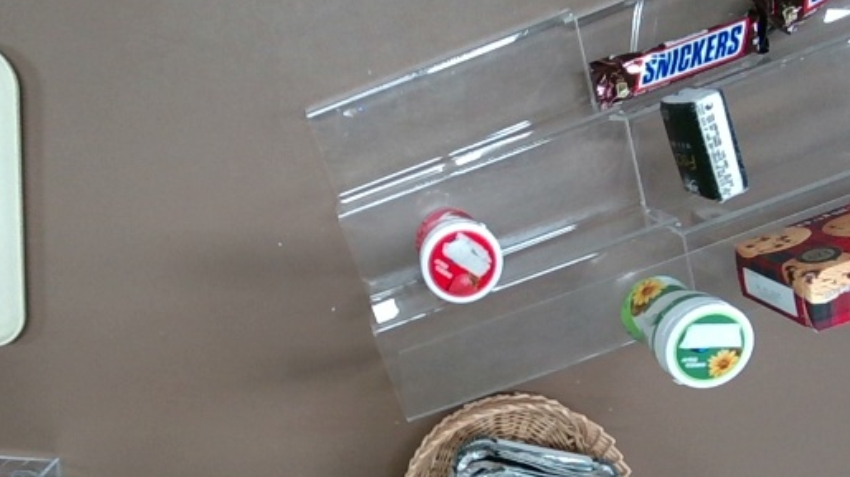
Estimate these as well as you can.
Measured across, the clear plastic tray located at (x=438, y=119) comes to 3.5 inches.
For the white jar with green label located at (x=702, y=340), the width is 1.9 inches.
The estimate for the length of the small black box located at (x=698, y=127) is 3.0 inches.
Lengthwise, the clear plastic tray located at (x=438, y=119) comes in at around 8.7 inches.
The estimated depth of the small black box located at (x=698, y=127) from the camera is 16.5 inches.
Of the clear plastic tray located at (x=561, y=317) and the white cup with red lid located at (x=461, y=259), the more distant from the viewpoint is the clear plastic tray.
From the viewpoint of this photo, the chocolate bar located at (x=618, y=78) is 18.6 inches away.
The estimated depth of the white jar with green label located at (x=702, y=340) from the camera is 14.8 inches.
